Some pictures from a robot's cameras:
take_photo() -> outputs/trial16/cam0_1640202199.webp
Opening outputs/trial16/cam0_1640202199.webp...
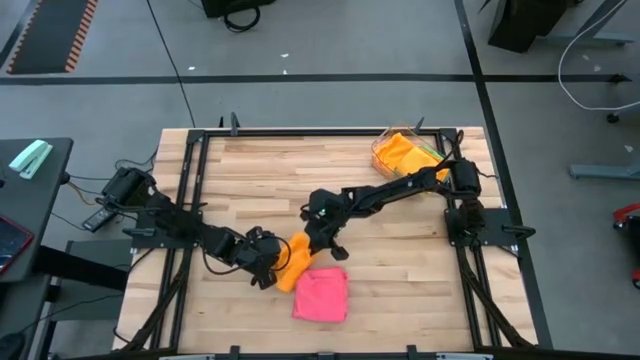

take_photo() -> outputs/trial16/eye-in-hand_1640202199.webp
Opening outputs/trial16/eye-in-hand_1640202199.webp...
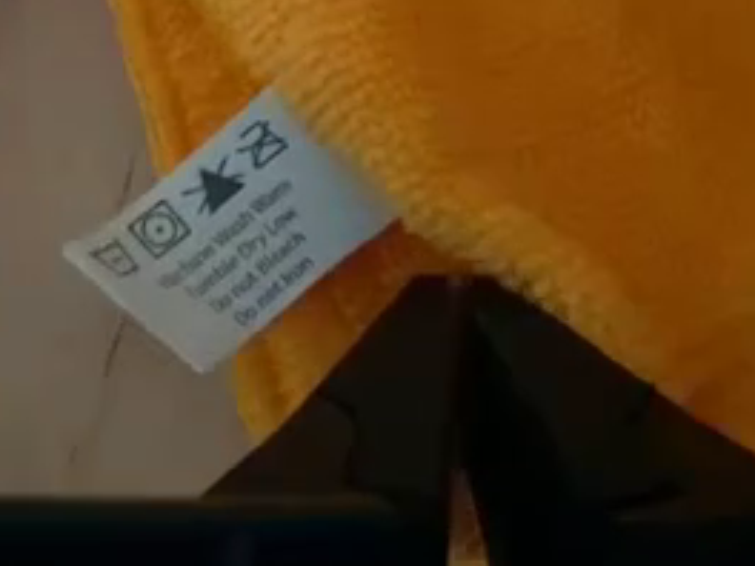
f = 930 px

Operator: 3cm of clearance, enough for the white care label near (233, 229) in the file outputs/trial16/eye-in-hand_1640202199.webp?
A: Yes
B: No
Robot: A
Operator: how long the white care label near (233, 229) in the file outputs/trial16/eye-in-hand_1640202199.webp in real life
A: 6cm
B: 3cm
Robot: B
